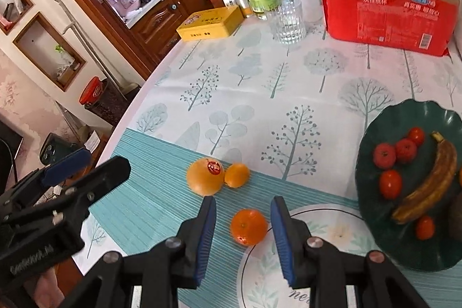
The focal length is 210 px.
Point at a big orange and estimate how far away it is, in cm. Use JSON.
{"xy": [205, 177], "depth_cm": 27.6}
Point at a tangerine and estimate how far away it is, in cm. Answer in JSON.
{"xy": [249, 227], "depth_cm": 23.5}
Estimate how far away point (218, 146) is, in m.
0.347
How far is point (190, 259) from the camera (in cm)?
7.2
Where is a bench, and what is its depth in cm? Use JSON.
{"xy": [311, 89], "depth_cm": 33.9}
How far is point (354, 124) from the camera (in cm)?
28.5
